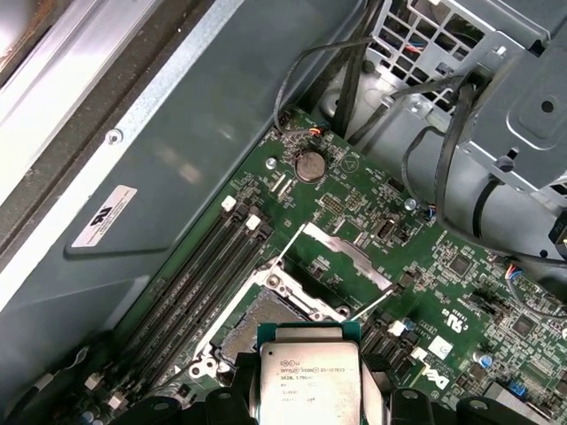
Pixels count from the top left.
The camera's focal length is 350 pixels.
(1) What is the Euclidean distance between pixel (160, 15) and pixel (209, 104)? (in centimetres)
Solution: 5.1
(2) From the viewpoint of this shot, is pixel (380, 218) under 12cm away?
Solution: No
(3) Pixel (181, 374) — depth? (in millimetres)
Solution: 241
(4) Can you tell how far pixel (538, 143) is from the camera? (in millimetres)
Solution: 161
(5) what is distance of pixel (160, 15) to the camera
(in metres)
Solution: 0.100
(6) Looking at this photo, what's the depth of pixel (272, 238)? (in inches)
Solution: 9.6
